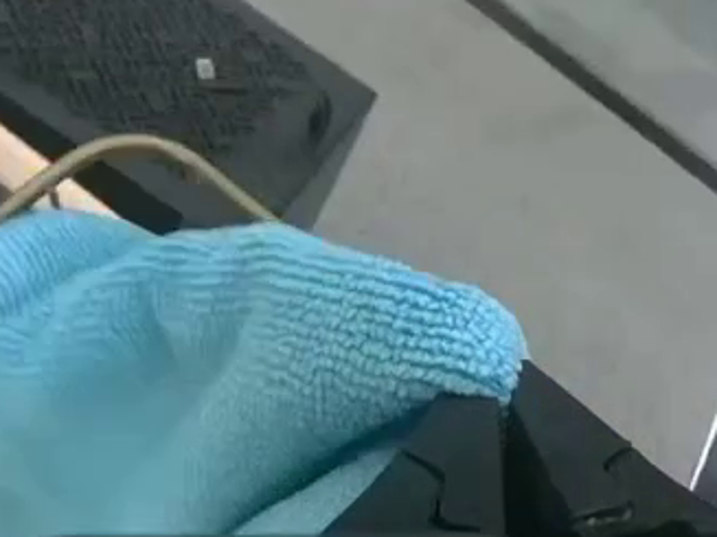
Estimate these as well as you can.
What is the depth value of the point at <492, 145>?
5.0 feet
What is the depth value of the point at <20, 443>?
0.5 feet
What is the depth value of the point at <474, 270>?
4.5 feet
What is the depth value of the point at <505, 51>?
5.4 feet
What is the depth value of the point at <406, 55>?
5.1 feet
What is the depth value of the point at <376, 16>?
5.2 feet
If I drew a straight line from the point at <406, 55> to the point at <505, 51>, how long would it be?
0.9 feet
